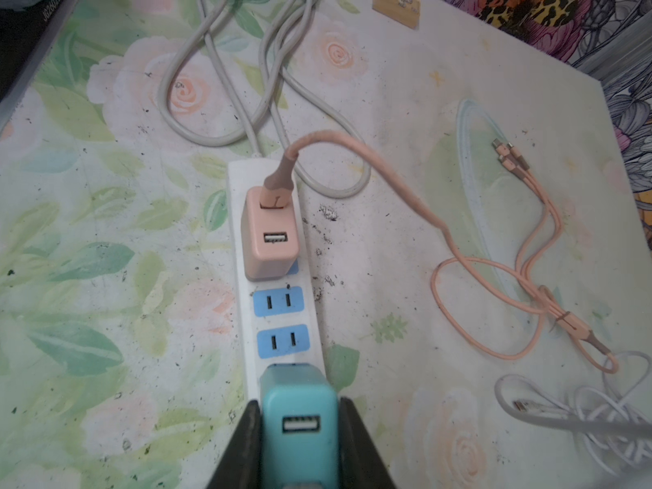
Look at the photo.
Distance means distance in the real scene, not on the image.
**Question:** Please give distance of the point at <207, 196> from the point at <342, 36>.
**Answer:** 9.7 inches

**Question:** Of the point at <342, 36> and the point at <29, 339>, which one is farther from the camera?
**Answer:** The point at <342, 36>

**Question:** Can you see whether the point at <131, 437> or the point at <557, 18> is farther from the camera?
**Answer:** The point at <557, 18>

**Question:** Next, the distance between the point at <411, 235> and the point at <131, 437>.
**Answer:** 10.3 inches

